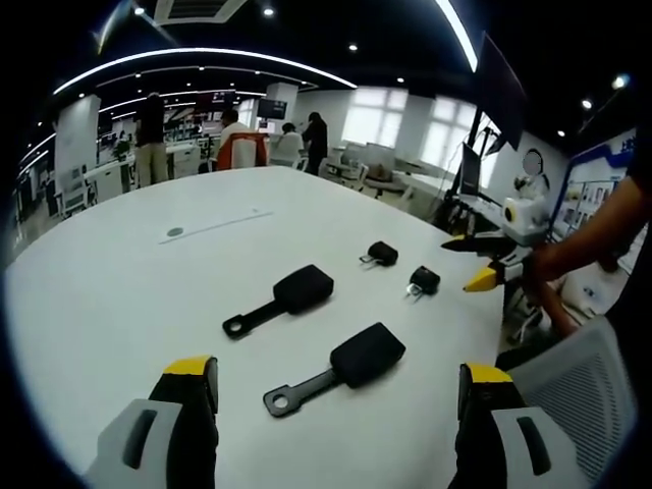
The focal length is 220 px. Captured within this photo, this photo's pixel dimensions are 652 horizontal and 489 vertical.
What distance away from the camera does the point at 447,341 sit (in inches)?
10.96

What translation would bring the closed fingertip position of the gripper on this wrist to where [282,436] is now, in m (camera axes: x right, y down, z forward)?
(-0.051, 0.097, 0.030)

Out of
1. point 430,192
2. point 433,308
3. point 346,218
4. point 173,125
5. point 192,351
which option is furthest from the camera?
point 173,125

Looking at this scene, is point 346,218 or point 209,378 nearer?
point 209,378

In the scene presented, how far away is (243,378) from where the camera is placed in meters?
0.187

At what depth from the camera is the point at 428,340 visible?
0.903 feet

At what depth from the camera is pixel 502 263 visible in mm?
244

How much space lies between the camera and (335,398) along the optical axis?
0.190 meters

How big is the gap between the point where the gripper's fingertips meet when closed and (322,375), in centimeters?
10.5

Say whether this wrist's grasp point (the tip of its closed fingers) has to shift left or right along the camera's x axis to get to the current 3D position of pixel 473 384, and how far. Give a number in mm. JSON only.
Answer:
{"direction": "right", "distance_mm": 60}

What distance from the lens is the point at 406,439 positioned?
0.156 metres

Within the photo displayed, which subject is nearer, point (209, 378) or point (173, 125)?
point (209, 378)

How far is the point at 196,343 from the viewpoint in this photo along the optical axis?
0.202 meters

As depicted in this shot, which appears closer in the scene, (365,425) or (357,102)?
(365,425)

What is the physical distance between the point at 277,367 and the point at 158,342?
154 millimetres

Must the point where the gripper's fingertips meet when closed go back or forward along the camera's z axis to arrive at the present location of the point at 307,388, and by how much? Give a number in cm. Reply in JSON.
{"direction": "forward", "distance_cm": 7.3}

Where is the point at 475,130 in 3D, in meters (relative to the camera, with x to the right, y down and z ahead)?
(0.651, -0.623, 0.711)

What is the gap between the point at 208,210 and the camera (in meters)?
0.499

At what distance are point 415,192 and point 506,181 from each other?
95.64 inches

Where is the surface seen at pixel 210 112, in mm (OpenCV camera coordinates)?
(-2051, -2486, 2449)

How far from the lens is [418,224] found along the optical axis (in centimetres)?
68.8

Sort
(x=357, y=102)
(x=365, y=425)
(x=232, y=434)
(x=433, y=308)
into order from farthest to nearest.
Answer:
(x=357, y=102) → (x=433, y=308) → (x=365, y=425) → (x=232, y=434)

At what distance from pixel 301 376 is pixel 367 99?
580.7 cm

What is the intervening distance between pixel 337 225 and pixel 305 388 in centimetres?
42.2

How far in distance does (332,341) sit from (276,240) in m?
0.254

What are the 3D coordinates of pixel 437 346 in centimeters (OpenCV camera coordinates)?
(14.5, 11.8, 26.8)

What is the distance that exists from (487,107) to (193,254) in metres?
1.017
